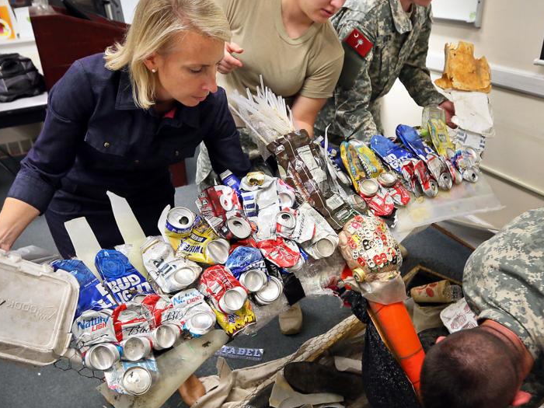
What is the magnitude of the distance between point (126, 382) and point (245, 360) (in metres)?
1.15

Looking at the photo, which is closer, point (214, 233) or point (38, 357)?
point (38, 357)

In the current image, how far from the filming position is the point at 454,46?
7.36 feet

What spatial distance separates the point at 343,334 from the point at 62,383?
1.31 m

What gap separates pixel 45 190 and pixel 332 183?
2.82 ft

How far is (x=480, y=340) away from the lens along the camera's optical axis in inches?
37.3

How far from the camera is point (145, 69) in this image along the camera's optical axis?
1359 millimetres

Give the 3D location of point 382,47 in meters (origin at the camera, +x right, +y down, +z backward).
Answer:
(0.48, -0.66, -2.15)

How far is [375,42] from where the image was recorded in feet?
6.97

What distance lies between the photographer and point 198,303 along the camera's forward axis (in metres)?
1.29

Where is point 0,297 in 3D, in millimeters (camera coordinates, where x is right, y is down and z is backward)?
(-577, 206, -1119)

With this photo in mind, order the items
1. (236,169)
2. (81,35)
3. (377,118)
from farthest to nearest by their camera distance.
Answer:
(81,35), (377,118), (236,169)

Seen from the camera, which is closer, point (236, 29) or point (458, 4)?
point (236, 29)

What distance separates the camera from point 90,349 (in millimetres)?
1168

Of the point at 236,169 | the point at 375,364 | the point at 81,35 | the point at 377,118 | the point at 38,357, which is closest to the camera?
the point at 38,357

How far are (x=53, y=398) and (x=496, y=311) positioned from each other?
1941mm

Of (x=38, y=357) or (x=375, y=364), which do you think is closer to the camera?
(x=38, y=357)

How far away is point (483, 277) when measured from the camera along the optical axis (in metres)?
1.16

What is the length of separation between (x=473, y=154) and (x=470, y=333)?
117 cm

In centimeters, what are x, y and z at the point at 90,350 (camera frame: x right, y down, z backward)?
(-42, 34, -117)

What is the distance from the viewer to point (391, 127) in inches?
144

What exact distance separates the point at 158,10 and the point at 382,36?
117 centimetres

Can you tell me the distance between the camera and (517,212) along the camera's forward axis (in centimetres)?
274
